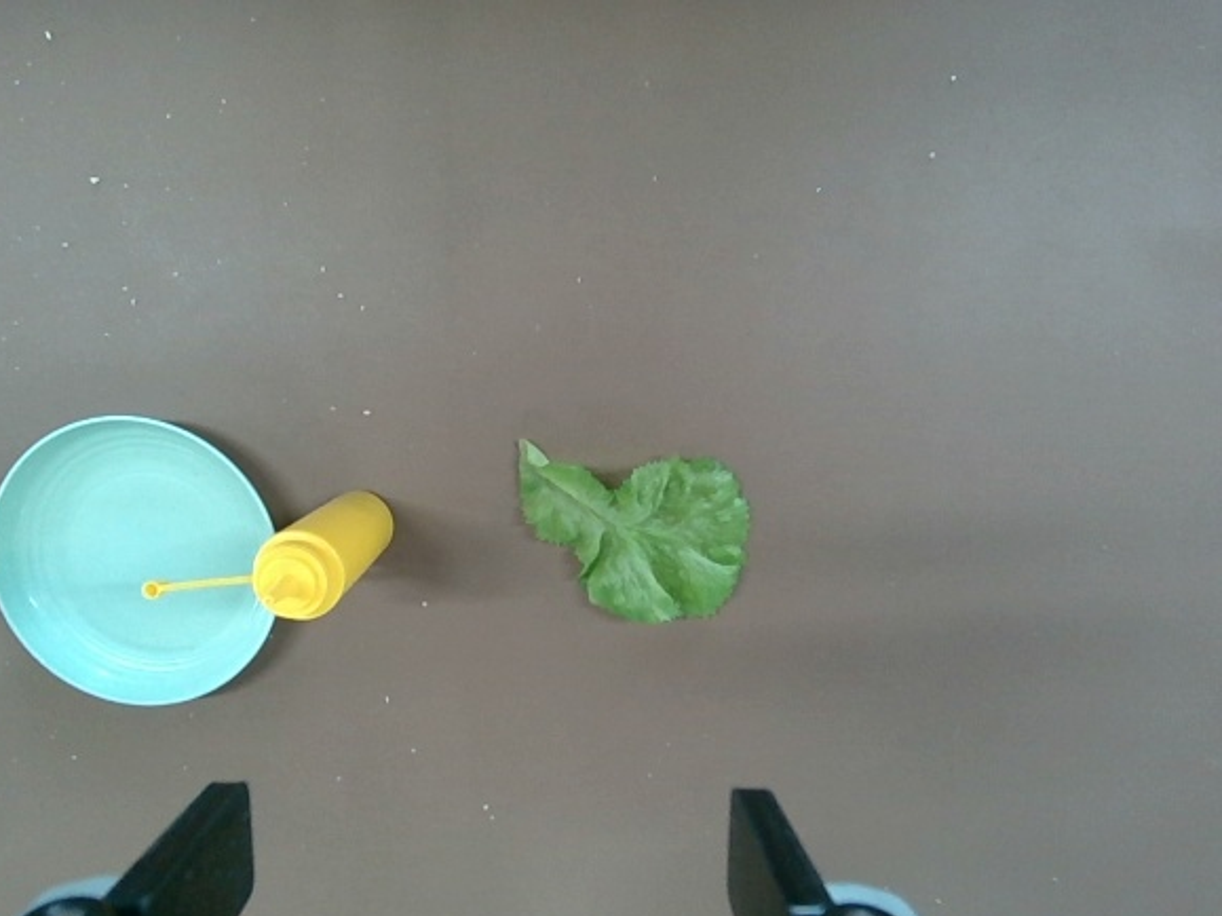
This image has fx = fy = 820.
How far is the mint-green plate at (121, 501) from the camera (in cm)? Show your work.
True size ≈ 19.7 cm
Edges: (130, 416), (130, 703)
Apparent size = 703 - 416 = 287 px
Distance from the camera = focal length × true size / apparent size = 820 × 19.7 / 287 = 56.3 cm
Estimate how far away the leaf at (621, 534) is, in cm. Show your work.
True size ≈ 14.5 cm
Edges: (530, 525), (744, 547)
Apparent size = √((744 - 530)² + (547 - 525)²) = 215 px
Distance from the camera = focal length × true size / apparent size = 820 × 14.5 / 215 = 55.3 cm
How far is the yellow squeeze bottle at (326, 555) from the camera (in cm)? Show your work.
True size ≈ 4.3 cm
Edges: (295, 524), (353, 582)
Apparent size = √((353 - 295)² + (582 - 524)²) = 82 px
Distance from the camera = focal length × true size / apparent size = 820 × 4.3 / 82 = 43.0 cm
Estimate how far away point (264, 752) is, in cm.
58.9
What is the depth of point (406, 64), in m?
0.504
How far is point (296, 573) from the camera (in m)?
0.404
